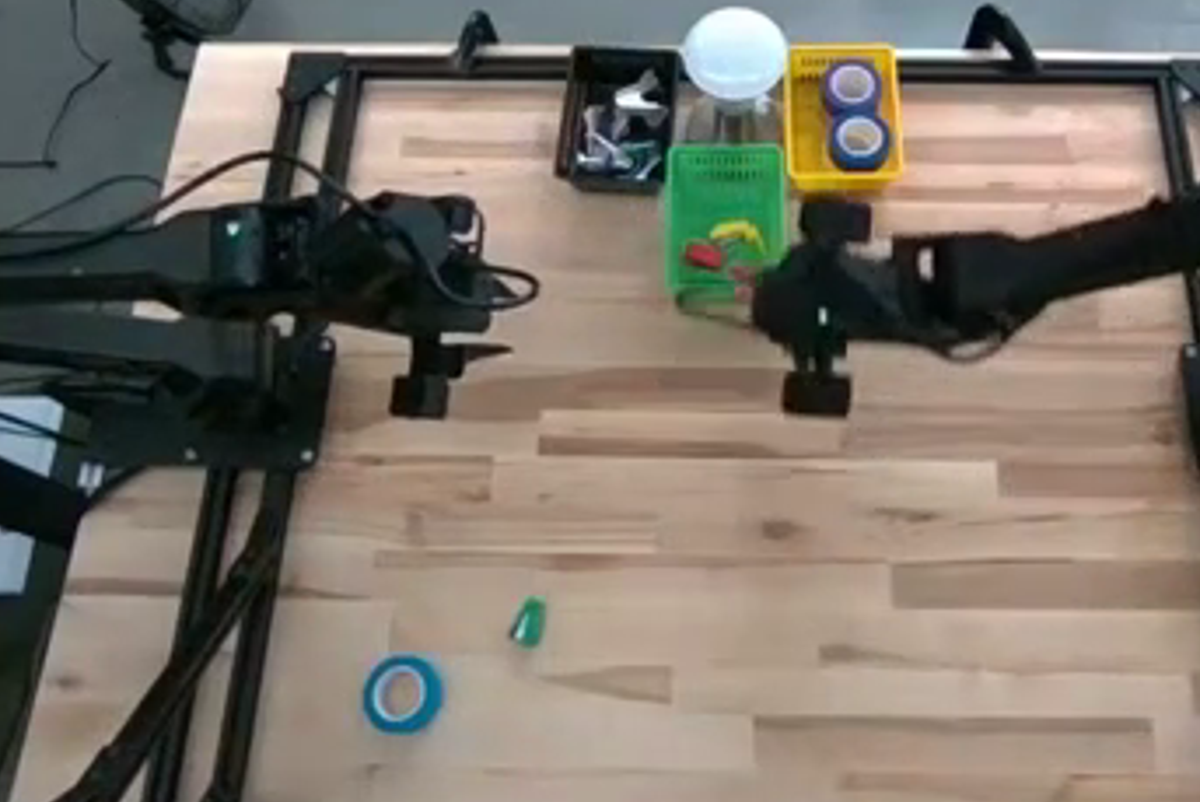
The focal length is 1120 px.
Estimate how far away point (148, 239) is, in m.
0.752
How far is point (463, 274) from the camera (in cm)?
84.3
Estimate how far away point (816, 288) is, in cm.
80.4
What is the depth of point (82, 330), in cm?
83.8
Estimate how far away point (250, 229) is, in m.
0.768
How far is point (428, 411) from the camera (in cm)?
86.8
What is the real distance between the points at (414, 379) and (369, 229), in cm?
16.4
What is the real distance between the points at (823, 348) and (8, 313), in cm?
61.7
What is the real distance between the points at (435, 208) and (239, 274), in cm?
18.8
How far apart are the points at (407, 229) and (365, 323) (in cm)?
10.8
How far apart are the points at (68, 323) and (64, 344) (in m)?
0.017
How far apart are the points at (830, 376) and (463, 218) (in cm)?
32.9
